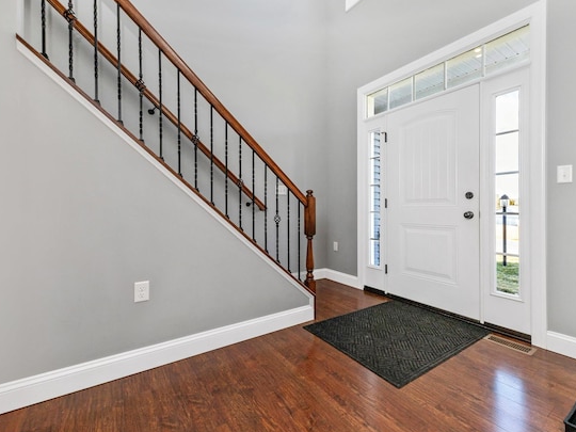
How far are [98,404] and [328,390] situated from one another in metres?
1.15

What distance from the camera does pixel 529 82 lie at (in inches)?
76.8

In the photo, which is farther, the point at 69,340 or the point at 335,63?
the point at 335,63

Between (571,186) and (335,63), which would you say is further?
(335,63)

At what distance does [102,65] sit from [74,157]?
1357mm

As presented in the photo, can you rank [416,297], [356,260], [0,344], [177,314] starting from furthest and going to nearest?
1. [356,260]
2. [416,297]
3. [177,314]
4. [0,344]

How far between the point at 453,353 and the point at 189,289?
181 cm

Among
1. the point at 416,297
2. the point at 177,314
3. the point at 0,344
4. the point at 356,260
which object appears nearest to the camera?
the point at 0,344

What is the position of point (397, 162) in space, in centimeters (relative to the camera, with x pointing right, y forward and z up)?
(114, 301, 56)

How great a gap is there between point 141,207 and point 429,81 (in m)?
2.65

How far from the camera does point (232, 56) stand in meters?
3.22

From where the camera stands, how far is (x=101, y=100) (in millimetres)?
2597

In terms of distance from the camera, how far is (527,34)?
1976 millimetres

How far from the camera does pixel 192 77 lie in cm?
207

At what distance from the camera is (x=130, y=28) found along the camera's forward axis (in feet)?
8.75

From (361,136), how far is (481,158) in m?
1.42

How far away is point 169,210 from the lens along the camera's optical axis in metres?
1.95

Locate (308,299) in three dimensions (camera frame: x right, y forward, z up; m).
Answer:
(0.19, 2.60, -0.71)

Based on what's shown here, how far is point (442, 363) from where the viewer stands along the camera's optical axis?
72.7 inches

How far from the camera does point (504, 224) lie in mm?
2164

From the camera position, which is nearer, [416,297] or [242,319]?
[242,319]

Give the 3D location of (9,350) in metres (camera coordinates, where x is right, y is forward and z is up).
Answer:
(-1.35, 1.58, -0.65)

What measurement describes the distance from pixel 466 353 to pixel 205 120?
3.01 m
